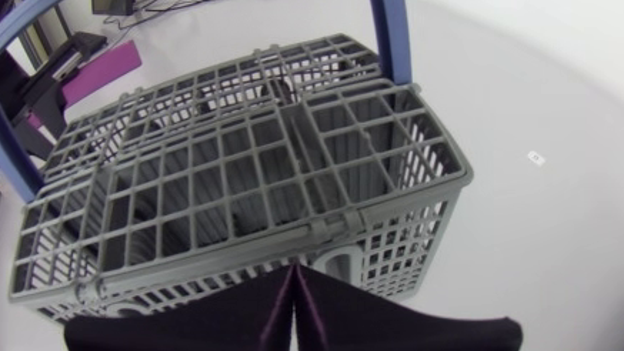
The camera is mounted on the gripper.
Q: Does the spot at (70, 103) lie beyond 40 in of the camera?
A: No.
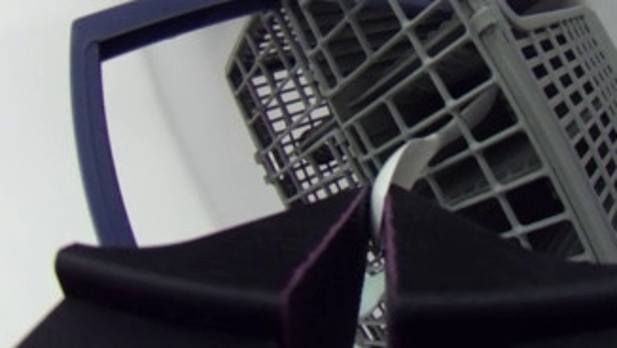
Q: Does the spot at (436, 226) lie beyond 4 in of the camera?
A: No.
